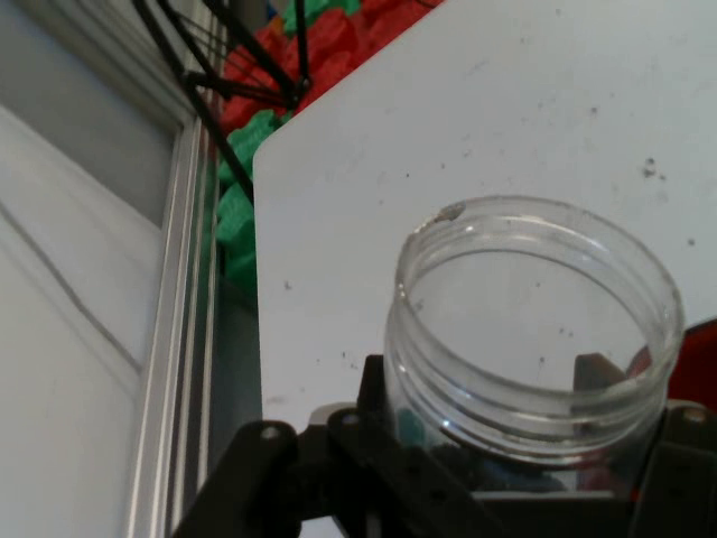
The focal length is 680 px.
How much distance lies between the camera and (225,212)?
94.5cm

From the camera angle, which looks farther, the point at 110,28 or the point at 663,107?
the point at 110,28

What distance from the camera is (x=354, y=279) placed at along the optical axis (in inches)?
23.68

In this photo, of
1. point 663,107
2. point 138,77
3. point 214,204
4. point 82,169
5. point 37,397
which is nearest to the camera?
point 663,107

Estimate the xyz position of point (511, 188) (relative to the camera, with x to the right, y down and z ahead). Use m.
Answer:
(0.122, -0.065, 0.545)

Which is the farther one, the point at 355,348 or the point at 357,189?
the point at 357,189

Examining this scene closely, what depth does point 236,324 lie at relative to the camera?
1037mm

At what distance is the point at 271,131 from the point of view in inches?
40.22

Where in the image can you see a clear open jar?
(536, 325)

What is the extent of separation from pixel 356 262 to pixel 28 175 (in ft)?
1.480

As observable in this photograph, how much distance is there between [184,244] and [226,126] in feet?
1.027

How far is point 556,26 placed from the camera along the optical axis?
2.080 feet

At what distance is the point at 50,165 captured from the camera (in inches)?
33.73

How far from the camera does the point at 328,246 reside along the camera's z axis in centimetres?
65.5

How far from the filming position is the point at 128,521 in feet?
2.048

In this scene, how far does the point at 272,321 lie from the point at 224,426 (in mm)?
271

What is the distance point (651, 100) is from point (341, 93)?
1.321ft

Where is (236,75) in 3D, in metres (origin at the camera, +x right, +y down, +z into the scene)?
(-0.218, -0.348, 1.221)
